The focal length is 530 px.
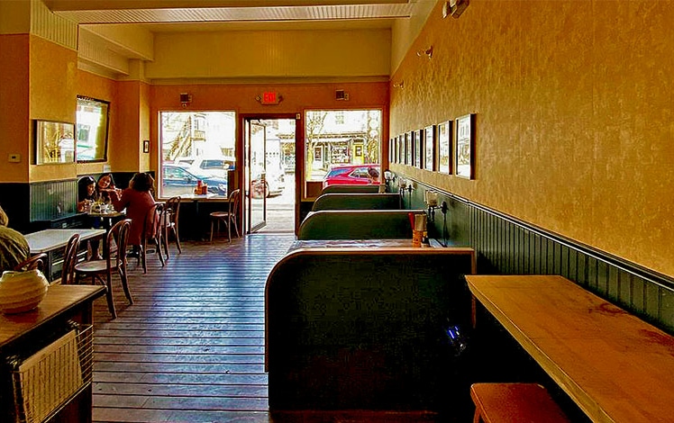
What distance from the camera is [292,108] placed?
9.88 metres

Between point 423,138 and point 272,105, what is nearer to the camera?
point 423,138

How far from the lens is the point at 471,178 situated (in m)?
3.50

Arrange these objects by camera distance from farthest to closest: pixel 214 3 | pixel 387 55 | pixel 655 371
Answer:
pixel 387 55, pixel 214 3, pixel 655 371

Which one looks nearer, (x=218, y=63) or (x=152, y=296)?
(x=152, y=296)

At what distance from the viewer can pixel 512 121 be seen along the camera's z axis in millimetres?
2705

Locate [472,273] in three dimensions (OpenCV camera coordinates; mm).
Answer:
(740, 337, 2879)

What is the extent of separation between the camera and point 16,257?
364 centimetres

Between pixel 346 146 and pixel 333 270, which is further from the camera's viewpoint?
pixel 346 146

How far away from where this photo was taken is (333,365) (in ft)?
9.93

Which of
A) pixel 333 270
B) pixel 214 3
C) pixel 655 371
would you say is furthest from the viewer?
pixel 214 3

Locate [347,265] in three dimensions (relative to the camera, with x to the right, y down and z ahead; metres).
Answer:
(0.06, 0.30, 2.94)

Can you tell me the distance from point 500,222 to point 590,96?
43.0 inches

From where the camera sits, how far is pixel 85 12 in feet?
21.4

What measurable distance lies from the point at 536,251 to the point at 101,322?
3.94 meters

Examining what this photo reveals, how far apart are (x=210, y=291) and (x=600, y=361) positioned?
5.16 m

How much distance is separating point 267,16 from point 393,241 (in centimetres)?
398

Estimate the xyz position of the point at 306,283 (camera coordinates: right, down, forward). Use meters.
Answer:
(-0.17, 0.41, 2.97)

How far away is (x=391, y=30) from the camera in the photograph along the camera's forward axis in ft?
30.7

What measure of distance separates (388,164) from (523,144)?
7.29 metres

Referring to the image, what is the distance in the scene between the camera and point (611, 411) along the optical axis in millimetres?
952

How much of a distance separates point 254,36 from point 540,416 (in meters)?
9.03

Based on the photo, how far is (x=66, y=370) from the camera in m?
2.10
